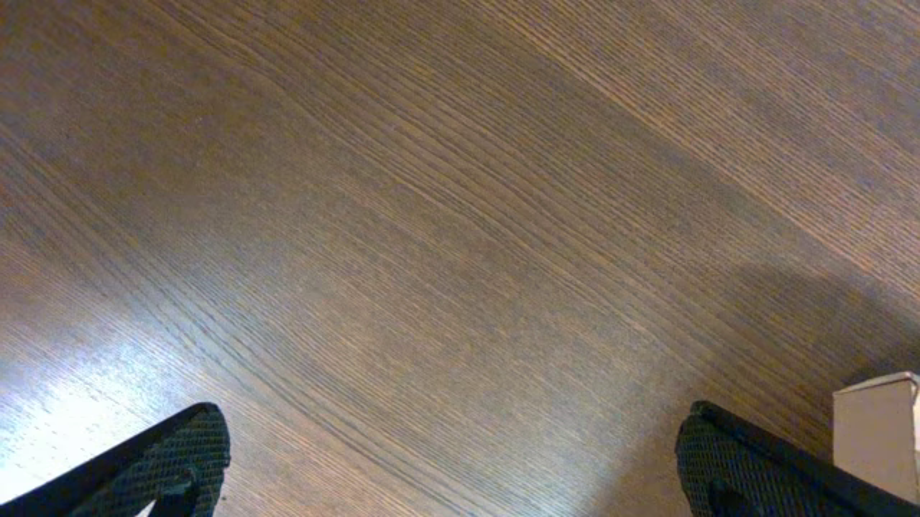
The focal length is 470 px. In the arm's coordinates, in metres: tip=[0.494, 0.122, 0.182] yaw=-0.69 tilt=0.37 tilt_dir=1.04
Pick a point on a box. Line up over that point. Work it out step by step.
Box: at (880, 432)
Spot straight below the gripper: (480, 285)
Offset right in the picture ~ 0.202 m
Offset up in the picture ~ -0.064 m
Picture right, in the arm's axes = (cos(yaw), sin(yaw)) = (cos(-0.69), sin(-0.69)) = (0.771, -0.637)
Picture up, in the arm's axes = (-sin(yaw), cos(yaw)) = (0.637, 0.771)
Move = offset right * picture right + offset up * picture up = 0.202 * (0.771, -0.637) + (-0.064) * (0.637, 0.771) = (0.115, -0.178) m
Goal = tip + move = (0.494, 0.122) + (0.115, -0.178) = (0.609, -0.056) m
Length of the move = sqrt(0.115**2 + (-0.178)**2) = 0.212 m
Lined up already (within 0.02 m)? 0.212 >= 0.02, so no
